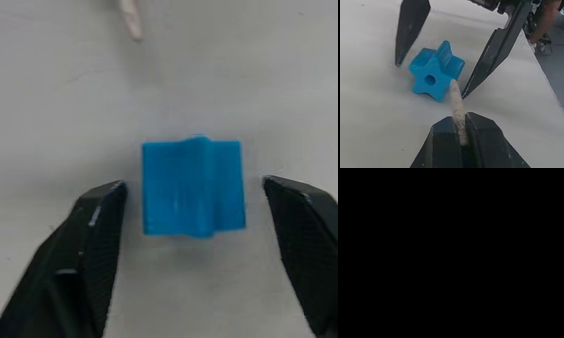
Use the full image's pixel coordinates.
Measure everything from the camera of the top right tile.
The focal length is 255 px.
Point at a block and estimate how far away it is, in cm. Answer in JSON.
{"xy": [434, 69], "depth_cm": 15.4}
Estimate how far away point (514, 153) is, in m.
0.071
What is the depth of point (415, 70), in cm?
15.8
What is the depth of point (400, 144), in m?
0.131
